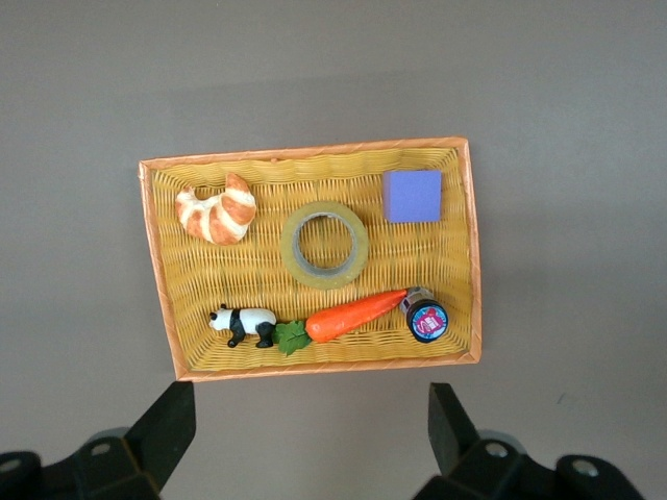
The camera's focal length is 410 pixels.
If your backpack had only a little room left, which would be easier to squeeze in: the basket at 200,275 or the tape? The tape.
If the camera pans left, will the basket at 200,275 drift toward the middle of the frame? Yes.
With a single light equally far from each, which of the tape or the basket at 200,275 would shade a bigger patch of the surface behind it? The basket.
